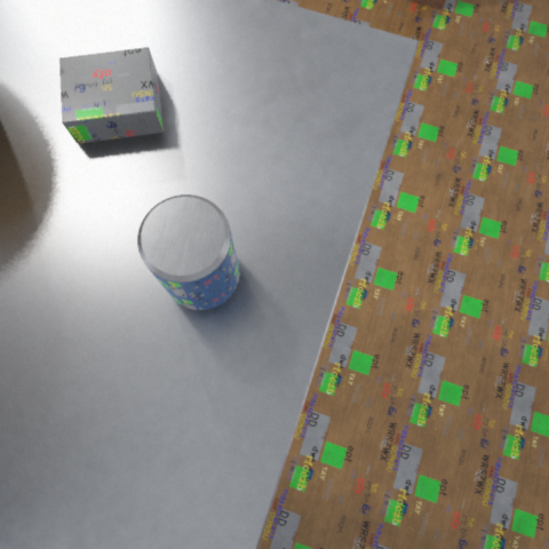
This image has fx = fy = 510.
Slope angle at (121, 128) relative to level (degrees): 90°
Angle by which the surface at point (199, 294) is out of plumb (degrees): 0°
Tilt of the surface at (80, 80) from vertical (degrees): 90°
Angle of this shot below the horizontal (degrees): 74°
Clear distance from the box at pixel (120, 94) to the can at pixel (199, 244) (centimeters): 13.0 cm
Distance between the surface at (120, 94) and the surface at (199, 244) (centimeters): 22.1 cm
